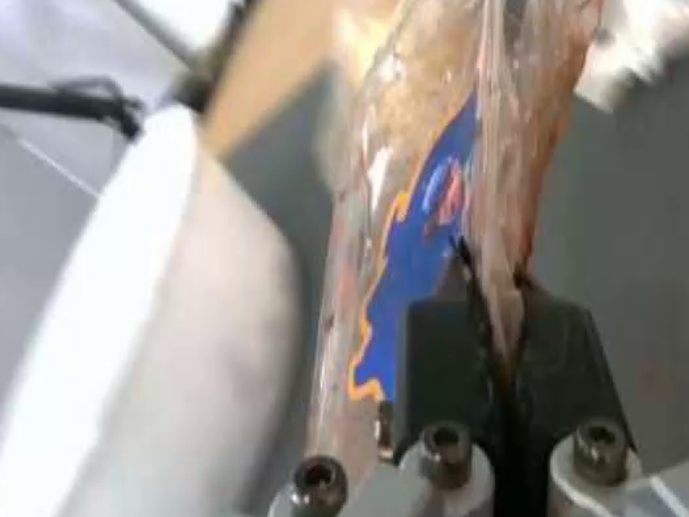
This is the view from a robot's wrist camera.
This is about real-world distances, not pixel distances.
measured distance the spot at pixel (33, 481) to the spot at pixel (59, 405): 46mm
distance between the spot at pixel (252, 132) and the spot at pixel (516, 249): 518mm
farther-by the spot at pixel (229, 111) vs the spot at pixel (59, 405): 263mm
